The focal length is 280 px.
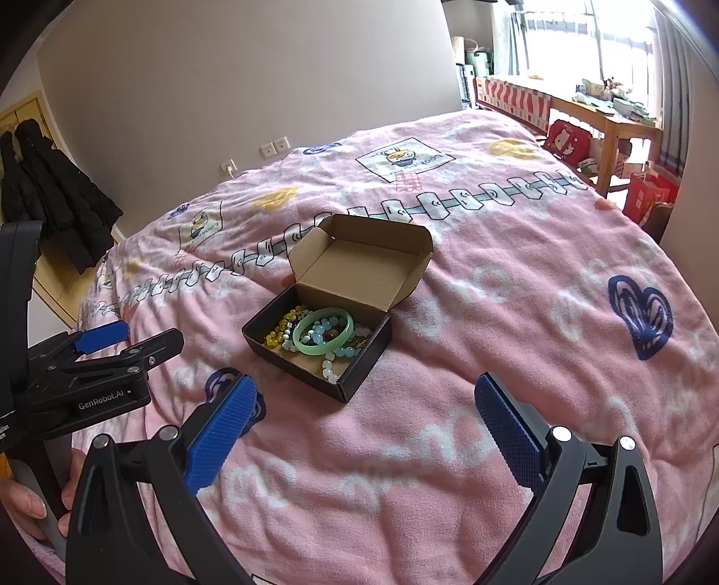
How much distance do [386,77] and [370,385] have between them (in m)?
1.694

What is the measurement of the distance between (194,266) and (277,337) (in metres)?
0.334

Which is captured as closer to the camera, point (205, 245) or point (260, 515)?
point (260, 515)

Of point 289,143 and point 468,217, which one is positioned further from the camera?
point 289,143

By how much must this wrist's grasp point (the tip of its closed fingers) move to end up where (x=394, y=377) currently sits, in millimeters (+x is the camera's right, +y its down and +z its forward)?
(31, 44, 139)

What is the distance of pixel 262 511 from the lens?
20.2 cm

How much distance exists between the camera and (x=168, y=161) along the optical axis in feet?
4.493

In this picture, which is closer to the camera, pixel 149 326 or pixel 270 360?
pixel 270 360

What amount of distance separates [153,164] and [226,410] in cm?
212.0

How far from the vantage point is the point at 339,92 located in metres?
1.297

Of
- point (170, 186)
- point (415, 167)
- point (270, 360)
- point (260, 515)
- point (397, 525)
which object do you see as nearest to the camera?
point (397, 525)

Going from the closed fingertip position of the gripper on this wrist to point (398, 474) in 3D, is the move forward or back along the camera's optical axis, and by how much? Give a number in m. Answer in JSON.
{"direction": "forward", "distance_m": 0.078}

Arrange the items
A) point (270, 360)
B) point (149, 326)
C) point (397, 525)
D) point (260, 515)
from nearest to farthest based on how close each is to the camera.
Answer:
point (397, 525) < point (260, 515) < point (270, 360) < point (149, 326)

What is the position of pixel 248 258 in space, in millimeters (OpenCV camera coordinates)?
(-209, -69, 472)

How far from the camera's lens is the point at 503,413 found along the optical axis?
0.278ft

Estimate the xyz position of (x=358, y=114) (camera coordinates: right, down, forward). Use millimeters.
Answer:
(-26, -1101, 1408)

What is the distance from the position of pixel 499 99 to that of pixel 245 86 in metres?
1.513

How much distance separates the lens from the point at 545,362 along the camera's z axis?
0.228m

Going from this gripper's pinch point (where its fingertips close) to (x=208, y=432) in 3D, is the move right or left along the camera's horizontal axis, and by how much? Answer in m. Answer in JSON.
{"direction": "left", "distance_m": 0.049}

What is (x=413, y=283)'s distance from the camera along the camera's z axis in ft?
0.969

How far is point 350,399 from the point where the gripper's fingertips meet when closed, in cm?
15.1

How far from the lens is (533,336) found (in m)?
0.247

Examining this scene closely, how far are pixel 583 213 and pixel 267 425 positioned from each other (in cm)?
54.6

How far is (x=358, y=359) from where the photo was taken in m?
0.260

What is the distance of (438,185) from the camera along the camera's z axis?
1.515ft

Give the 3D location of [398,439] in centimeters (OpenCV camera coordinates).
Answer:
(3.3, 12.9, 22.5)

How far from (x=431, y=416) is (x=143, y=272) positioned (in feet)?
2.578
